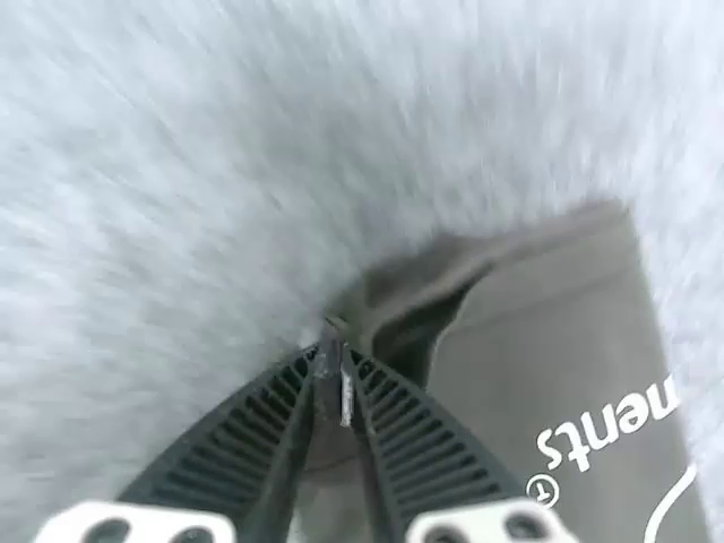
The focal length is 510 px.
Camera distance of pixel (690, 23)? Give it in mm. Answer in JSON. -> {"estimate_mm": 227}
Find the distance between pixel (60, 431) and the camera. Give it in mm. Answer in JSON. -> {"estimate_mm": 164}
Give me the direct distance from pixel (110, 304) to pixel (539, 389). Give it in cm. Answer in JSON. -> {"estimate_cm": 14.7}
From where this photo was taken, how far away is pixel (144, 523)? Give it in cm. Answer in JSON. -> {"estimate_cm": 7.2}
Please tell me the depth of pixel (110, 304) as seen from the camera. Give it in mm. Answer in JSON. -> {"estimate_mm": 167}
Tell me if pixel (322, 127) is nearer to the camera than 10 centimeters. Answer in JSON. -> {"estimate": false}
